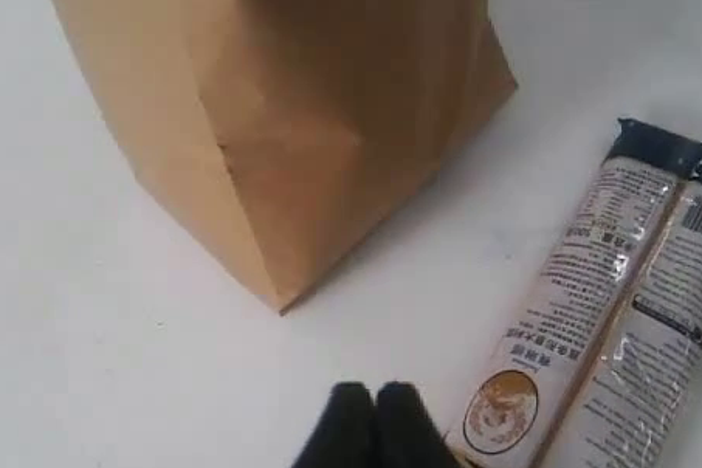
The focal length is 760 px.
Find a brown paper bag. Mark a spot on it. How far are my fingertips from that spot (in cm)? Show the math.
Where the fingertips would meet: at (373, 438), depth: about 12.0 cm
Brown paper bag: at (289, 56), depth: about 27.5 cm
Forward = object depth - fingertip depth = 27.5 - 12.0 = 15.5 cm
Right of the fingertips: about -2.8 cm
Down from the fingertips: about -9.6 cm
Total distance = sqrt(forward^2 + right^2 + down^2) = sqrt(15.5^2 + (-2.8)^2 + (-9.6)^2) = 18.4 cm
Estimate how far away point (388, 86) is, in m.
0.337
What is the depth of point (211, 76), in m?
0.275
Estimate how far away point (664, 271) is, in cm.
39.5
